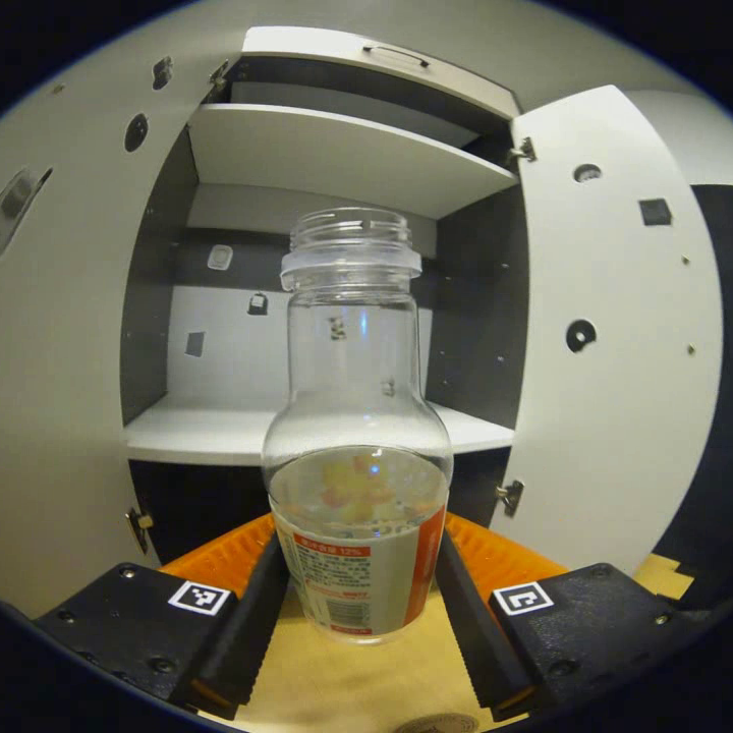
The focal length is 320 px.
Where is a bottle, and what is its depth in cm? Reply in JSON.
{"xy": [356, 441], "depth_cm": 8.7}
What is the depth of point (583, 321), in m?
0.293
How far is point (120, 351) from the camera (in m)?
0.248
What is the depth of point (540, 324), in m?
0.358
